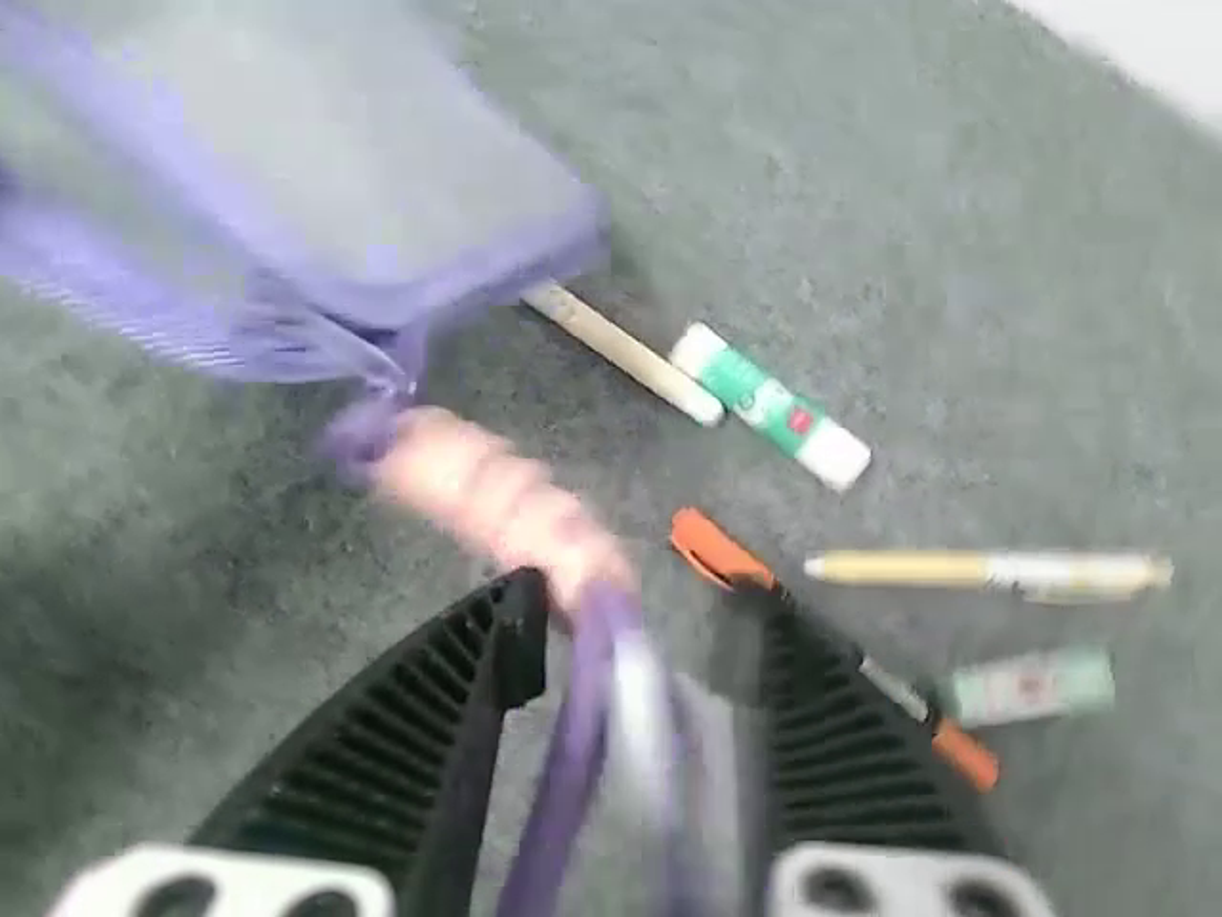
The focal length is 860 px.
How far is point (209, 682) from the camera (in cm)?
27.3
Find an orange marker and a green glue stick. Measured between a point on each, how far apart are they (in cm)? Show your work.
Orange marker: at (722, 553), depth ≈ 30.0 cm
Green glue stick: at (770, 405), depth ≈ 32.8 cm
Offset in the image plane ≈ 5.7 cm
Depth offset = 32.8 - 30.0 = 2.8 cm
Total distance = √(offset in the image plane² + depth offset²) = √(5.7² + 2.8²) = 6.4 cm
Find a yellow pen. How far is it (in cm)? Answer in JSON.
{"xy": [982, 568], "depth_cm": 31.4}
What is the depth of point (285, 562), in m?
0.289
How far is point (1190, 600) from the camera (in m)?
0.329
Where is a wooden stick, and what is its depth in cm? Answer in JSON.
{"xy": [619, 352], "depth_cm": 32.8}
